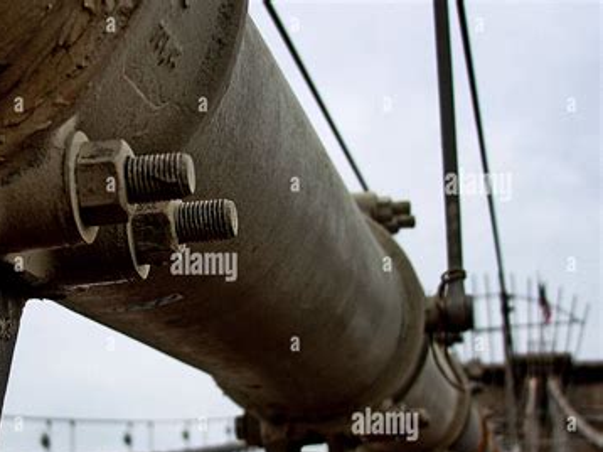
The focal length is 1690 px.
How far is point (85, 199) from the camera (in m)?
1.188
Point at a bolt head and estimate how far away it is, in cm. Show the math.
Pixel: (103, 182)
Opposite edges: (103, 140), (103, 225)
Apparent size = 225 - 140 = 85 px
Physical size ~ 5.9 cm
Distance from the camera = focal length * physical size / apparent size = 1690 * 5.9 / 85 = 117.3 cm
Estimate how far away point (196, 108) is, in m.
1.341
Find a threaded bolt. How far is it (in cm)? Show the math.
Pixel: (159, 177)
Opposite edges: (127, 182), (194, 172)
Apparent size = sqrt((194 - 127)**2 + (182 - 172)**2) = 68 px
Physical size ~ 4.8 cm
Distance from the camera = focal length * physical size / apparent size = 1690 * 4.8 / 68 = 119.3 cm
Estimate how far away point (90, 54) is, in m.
1.137
